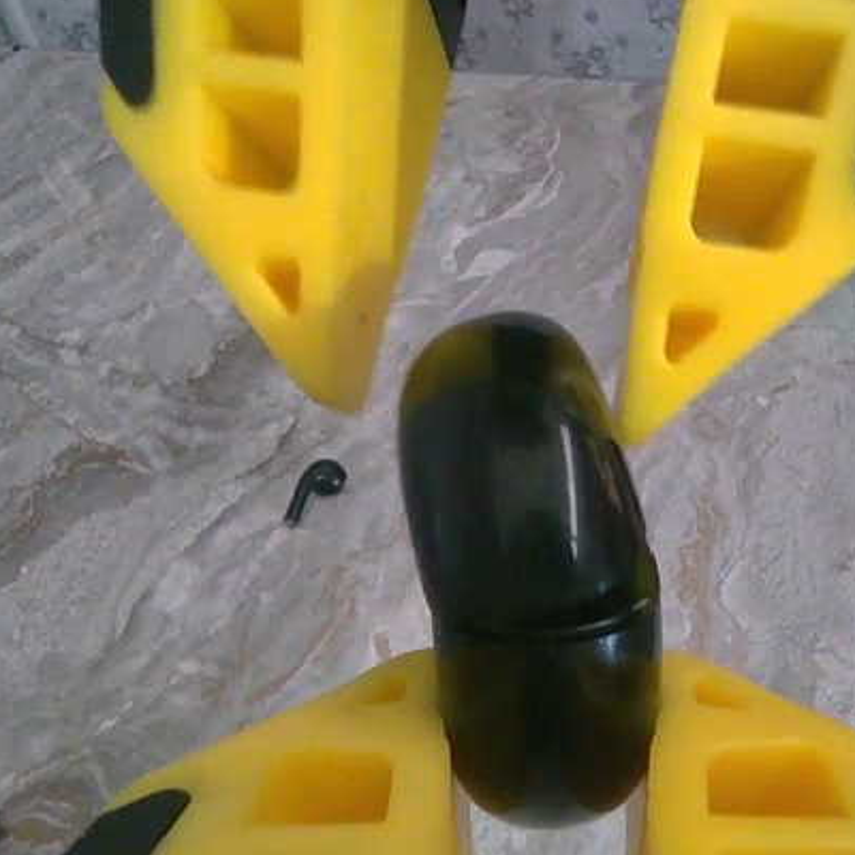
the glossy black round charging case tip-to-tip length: 1.8 inches
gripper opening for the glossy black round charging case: 0.8 inches
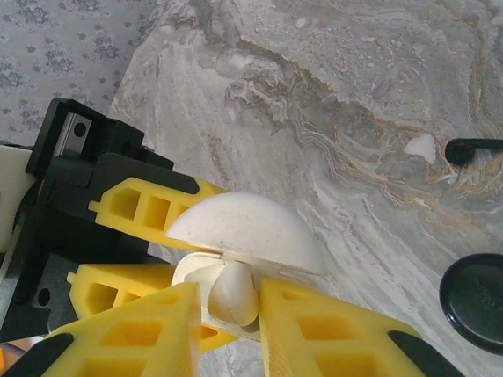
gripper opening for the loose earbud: 0.5 inches
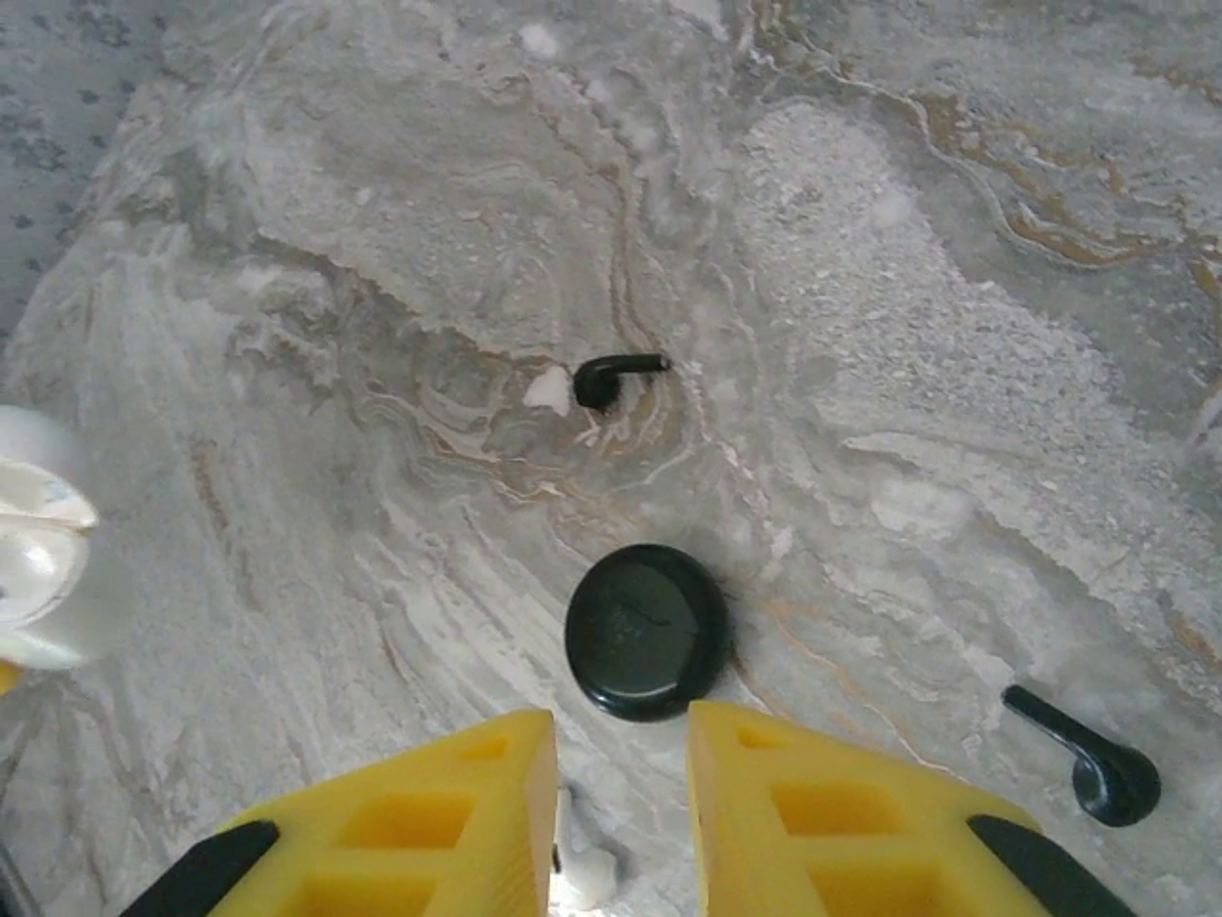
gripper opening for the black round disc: 1.9 inches
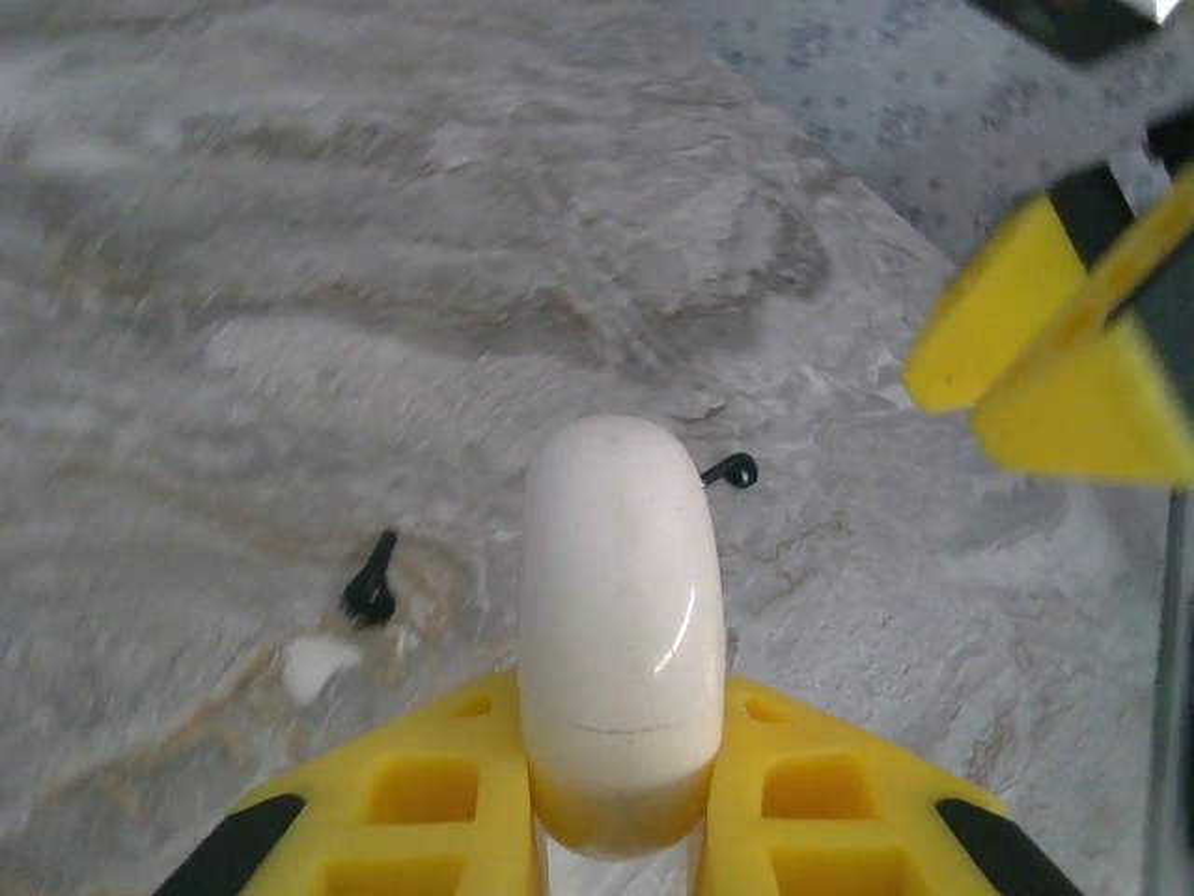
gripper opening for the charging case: 0.8 inches
